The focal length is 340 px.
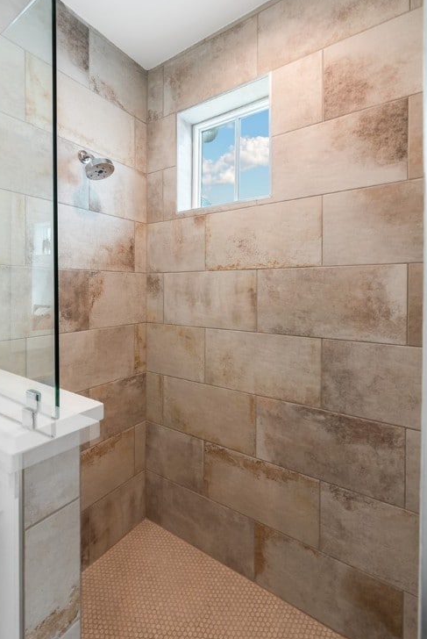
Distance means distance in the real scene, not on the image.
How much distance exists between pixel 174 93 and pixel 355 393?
176 centimetres

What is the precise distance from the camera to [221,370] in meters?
1.68

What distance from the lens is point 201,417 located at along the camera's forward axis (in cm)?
176

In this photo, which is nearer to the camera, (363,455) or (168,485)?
(363,455)

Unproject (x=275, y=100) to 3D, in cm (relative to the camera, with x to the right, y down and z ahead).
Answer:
(27, -96, 148)

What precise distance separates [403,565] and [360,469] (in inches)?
13.8

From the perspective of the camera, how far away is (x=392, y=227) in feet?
4.04

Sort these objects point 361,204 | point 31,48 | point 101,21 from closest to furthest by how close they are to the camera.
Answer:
point 31,48, point 361,204, point 101,21

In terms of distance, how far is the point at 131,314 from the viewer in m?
1.90

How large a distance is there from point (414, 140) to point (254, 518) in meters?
1.69

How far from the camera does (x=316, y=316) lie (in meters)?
1.40

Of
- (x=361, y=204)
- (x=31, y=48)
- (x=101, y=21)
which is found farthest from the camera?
(x=101, y=21)

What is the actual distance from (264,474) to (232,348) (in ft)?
1.95

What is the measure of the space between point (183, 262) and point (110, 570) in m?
1.57

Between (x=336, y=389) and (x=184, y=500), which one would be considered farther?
(x=184, y=500)

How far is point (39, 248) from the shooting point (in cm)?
81

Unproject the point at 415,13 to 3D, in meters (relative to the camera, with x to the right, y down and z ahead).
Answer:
(0.69, -1.05, 1.16)

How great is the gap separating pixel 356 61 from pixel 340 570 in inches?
78.5

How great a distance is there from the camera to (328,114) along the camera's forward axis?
4.42ft

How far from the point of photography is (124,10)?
153cm

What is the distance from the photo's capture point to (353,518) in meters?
1.34

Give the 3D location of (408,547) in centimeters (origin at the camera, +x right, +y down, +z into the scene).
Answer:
(71, 83, 123)

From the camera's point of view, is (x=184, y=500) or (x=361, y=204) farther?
(x=184, y=500)
